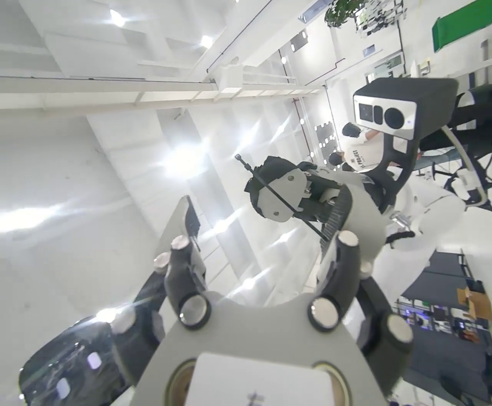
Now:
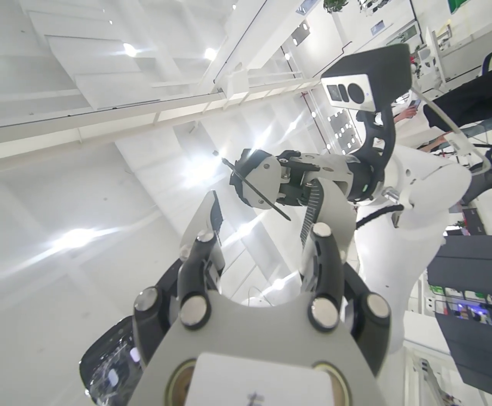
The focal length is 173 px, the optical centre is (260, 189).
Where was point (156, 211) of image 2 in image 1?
[126, 197]
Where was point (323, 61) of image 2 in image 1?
[317, 72]
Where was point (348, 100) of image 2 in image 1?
[381, 122]
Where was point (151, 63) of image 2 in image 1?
[140, 38]
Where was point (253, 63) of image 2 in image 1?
[249, 60]
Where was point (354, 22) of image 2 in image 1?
[349, 40]
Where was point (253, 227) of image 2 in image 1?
[229, 224]
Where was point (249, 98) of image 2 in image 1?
[242, 94]
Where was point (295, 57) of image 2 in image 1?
[291, 62]
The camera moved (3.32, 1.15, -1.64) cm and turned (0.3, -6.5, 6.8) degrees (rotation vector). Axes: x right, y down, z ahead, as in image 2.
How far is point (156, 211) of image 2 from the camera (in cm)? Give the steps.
Match in image 1: (126, 197)
Lens distortion: small
Without the rotation = (126, 197) rotated by (-0.3, 6.5, -6.8) degrees = (157, 211)
Shift in x = 157 - 156 = 1 px, too small to triangulate
Estimated depth ~ 437.6 cm
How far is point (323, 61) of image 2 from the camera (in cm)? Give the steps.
Match in image 1: (317, 72)
Lens distortion: small
Without the rotation = (317, 72) rotated by (-0.3, 6.5, -6.8) degrees = (324, 61)
Shift in x = 324 - 323 = 1 px, too small to triangulate
Estimated depth ~ 607.9 cm
